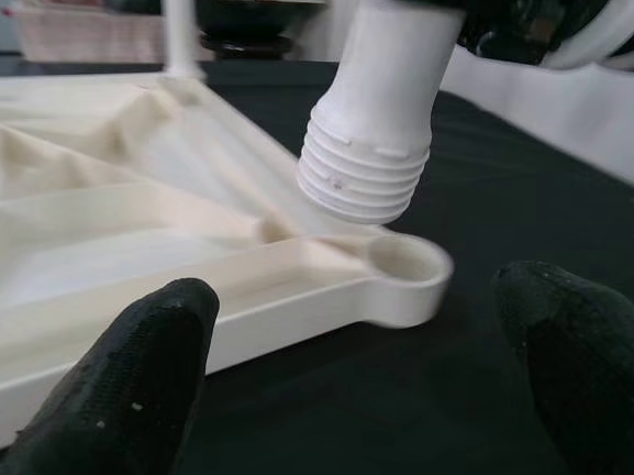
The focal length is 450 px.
**distance camera the spot at pixel (321, 376)**
25 cm

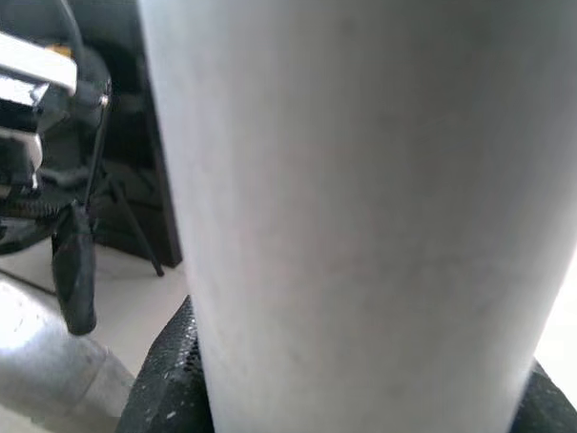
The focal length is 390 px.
**distance camera the spot at pixel (55, 406)**
30 cm

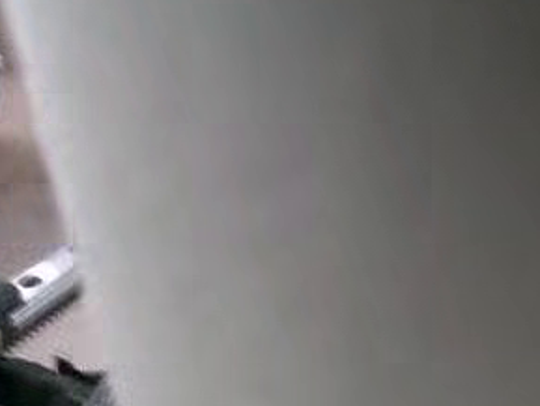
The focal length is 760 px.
**distance camera the leg near (462, 139)**
5 cm

